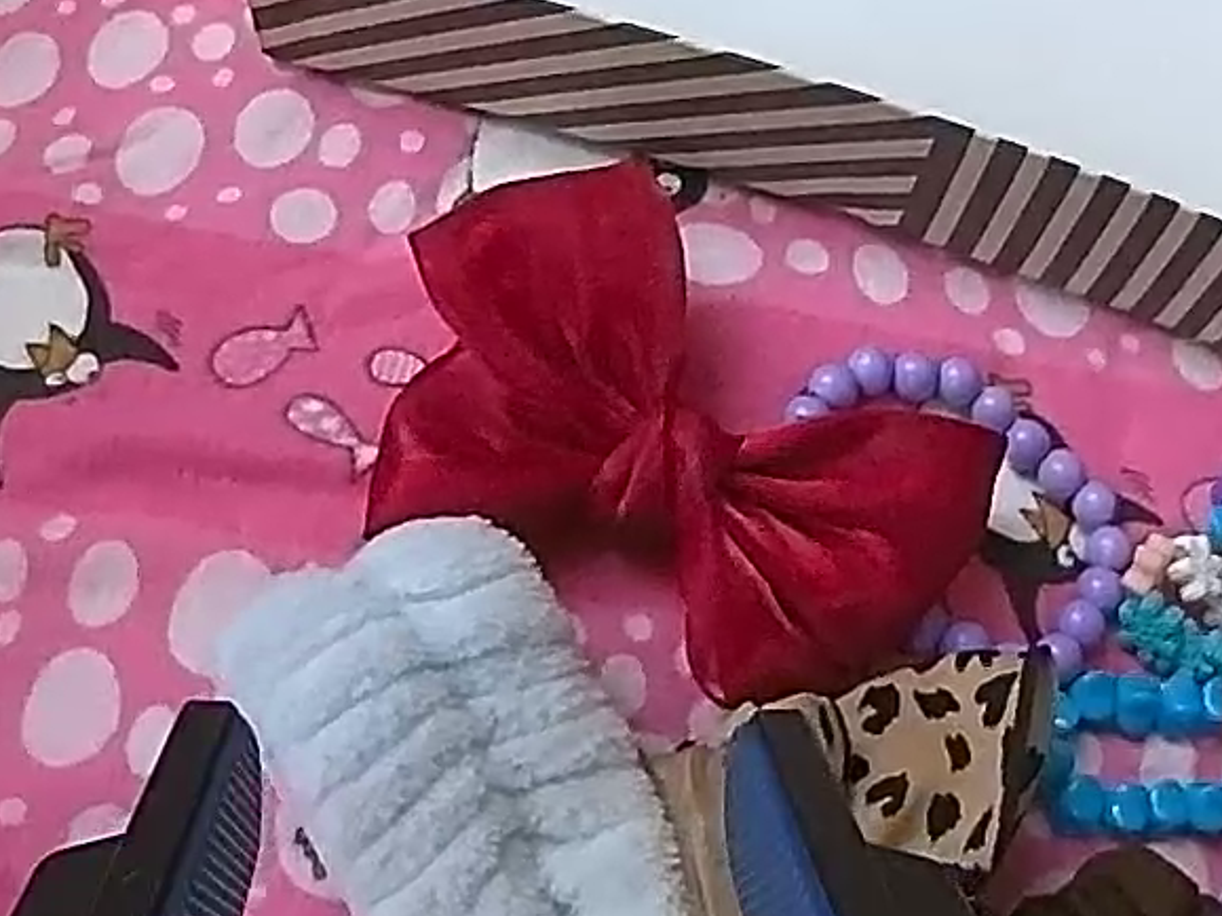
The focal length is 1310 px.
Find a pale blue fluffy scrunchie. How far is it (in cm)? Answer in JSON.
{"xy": [463, 811], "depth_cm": 16.7}
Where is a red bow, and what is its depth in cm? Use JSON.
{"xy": [674, 452], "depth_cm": 21.3}
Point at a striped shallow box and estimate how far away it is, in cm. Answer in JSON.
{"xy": [843, 136], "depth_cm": 24.2}
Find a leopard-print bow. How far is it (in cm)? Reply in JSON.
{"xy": [938, 769], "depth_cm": 17.8}
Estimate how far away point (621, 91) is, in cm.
25.4
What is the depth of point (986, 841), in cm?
16.6
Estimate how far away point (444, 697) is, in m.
0.172
